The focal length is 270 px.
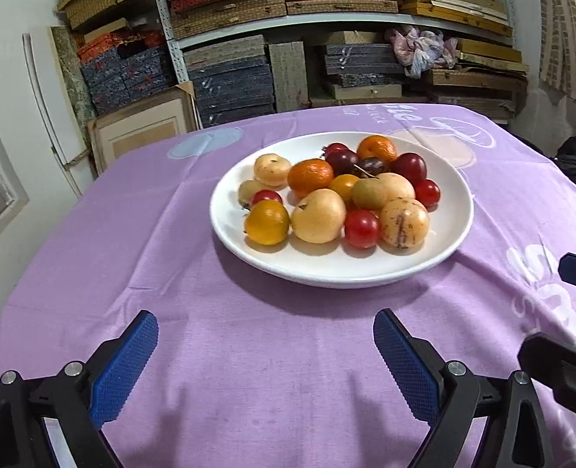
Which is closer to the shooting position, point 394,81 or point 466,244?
point 466,244

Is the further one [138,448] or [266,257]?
[266,257]

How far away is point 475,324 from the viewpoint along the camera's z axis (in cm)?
15.3

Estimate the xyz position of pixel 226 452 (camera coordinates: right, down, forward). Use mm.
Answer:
(-33, 127, 115)

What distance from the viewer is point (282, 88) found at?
117.5 cm

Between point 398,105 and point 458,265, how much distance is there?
0.51m

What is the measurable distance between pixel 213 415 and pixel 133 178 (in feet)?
1.47

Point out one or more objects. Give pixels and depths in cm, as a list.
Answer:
- purple cloth (265,376): 15.4 cm
- white plate (457,218): 20.2 cm

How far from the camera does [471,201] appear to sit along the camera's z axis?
0.652 ft

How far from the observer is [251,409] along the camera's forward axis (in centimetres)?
13.7

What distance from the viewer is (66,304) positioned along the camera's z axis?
21.4 centimetres

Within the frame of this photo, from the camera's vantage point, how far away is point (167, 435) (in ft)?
0.40

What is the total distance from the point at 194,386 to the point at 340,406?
95 millimetres

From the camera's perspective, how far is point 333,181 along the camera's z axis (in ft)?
0.80

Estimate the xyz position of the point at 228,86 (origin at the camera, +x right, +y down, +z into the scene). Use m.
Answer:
(-0.277, -0.717, 1.145)

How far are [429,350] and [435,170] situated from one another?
0.801ft

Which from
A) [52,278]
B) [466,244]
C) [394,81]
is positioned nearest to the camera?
[466,244]

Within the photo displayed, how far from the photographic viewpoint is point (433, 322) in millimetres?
164
